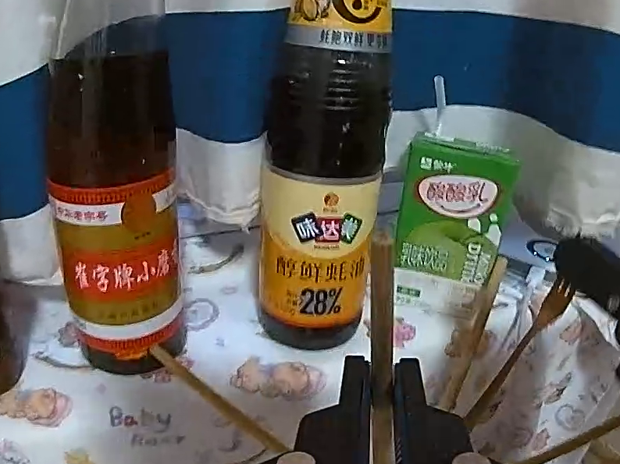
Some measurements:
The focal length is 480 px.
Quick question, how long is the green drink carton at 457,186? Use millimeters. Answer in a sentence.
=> Judging from the image, the green drink carton at 457,186 is about 109 millimeters long.
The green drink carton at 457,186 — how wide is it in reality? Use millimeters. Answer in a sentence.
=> To grasp the green drink carton at 457,186, the gripper must open about 63 millimeters.
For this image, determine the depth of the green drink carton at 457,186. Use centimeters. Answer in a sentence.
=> Seen from the camera, the green drink carton at 457,186 lies at a depth of 27.5 centimeters.
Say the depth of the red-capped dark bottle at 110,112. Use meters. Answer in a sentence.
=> The depth of the red-capped dark bottle at 110,112 is 0.167 meters.
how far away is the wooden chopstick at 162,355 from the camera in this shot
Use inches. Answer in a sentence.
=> The wooden chopstick at 162,355 is at a depth of 8.2 inches.
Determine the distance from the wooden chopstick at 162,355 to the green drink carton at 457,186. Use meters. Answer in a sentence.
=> The wooden chopstick at 162,355 and the green drink carton at 457,186 sit about 0.184 meters from each other.
